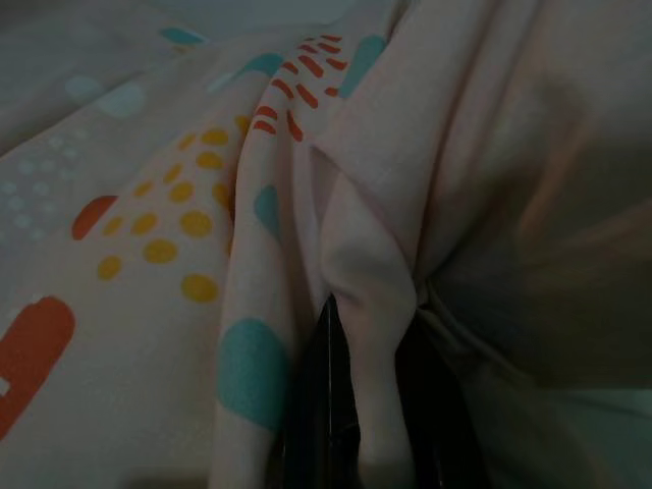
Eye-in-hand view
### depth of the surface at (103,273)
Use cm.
The depth is 9.5 cm.

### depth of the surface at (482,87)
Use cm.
The depth is 7.4 cm.

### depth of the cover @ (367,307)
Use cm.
The depth is 7.2 cm.

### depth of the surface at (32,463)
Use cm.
The depth is 7.1 cm.

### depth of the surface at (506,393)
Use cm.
The depth is 8.6 cm.

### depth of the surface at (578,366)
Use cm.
The depth is 8.6 cm.

